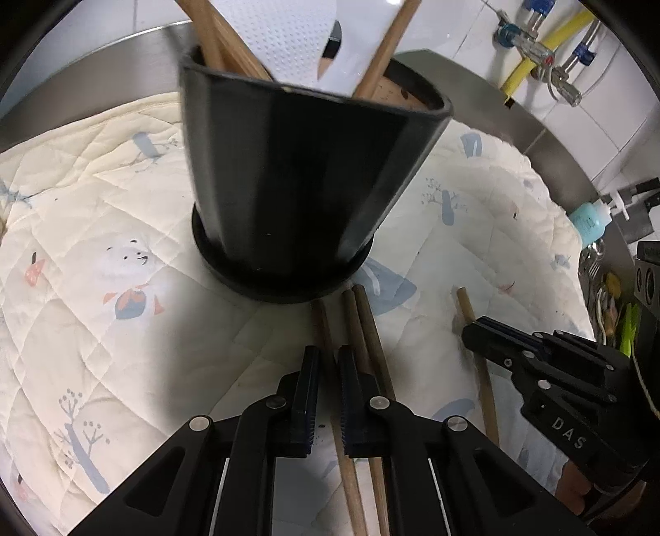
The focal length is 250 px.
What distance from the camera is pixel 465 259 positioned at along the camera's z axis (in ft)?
0.62

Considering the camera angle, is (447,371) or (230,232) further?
(447,371)

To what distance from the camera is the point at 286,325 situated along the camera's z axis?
13.2 cm

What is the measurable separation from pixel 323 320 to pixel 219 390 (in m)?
0.07

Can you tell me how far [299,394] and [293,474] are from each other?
5.5 cm

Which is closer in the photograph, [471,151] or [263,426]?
[263,426]

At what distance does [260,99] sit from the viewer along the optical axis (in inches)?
1.72

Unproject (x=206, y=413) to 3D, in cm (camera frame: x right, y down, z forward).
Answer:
(-6.0, 6.2, 10.2)

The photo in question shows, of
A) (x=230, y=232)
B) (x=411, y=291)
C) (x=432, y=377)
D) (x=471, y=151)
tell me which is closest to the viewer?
(x=230, y=232)

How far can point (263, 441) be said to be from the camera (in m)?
0.06

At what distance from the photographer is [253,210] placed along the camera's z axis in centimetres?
7.9

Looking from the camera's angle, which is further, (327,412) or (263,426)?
(327,412)

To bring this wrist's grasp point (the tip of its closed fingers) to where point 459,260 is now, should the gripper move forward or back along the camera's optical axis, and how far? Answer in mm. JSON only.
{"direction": "forward", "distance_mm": 57}

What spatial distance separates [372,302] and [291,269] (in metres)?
0.06

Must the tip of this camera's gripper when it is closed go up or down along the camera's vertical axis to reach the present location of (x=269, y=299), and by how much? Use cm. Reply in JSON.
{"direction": "up", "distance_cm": 2.8}

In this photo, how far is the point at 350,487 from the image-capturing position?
0.10m

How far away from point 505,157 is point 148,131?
18.07 inches

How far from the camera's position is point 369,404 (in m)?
0.08

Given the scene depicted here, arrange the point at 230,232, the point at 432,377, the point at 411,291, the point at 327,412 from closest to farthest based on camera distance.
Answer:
the point at 230,232, the point at 327,412, the point at 432,377, the point at 411,291

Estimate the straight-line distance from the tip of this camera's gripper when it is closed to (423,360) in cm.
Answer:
5.9

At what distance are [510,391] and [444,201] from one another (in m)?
0.18

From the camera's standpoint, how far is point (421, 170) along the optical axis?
224mm

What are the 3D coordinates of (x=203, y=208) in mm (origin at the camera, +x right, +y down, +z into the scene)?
(-53, -32, 93)

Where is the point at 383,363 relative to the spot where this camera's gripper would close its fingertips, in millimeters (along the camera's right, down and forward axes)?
(29, 7, 3)

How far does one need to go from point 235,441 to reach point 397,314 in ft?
0.39

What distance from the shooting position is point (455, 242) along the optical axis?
194 millimetres

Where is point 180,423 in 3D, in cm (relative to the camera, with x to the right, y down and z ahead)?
(-7.3, 6.7, 9.6)
